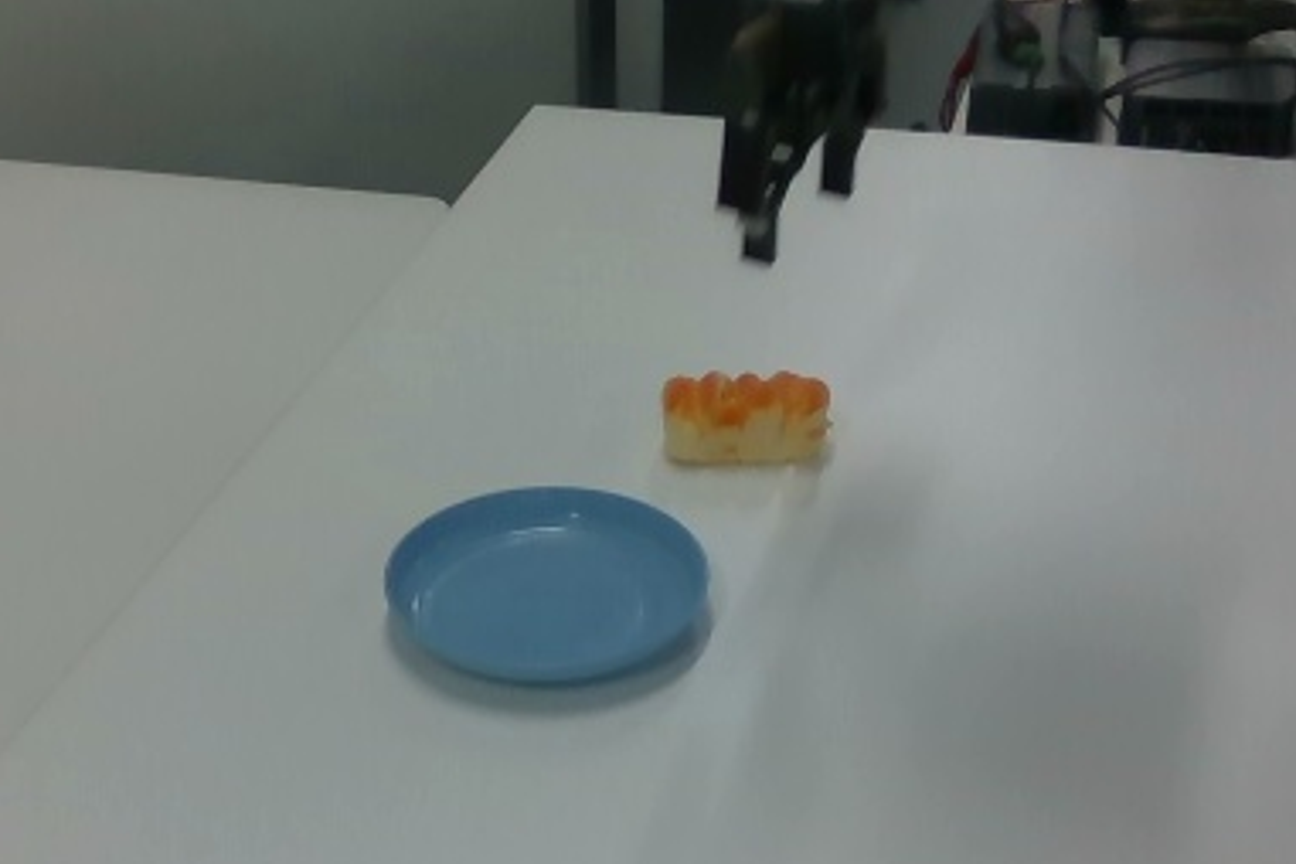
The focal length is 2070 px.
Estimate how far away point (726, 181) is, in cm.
120.5
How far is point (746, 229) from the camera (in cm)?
123.7
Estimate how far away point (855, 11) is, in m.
1.15
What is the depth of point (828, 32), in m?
1.16
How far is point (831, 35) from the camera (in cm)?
115.8
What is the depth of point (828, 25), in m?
1.15
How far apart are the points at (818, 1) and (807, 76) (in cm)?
4.1
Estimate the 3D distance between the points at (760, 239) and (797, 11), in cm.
13.8
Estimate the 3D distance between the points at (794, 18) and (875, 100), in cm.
14.0
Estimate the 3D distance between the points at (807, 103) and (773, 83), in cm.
3.0
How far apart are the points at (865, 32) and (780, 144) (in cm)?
8.1
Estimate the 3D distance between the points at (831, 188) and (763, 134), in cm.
14.8
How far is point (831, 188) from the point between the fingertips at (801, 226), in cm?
4.3
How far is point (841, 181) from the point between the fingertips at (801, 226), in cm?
4.4
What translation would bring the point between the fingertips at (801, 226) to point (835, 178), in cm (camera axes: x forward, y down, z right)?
1.7, -3.3, 2.4
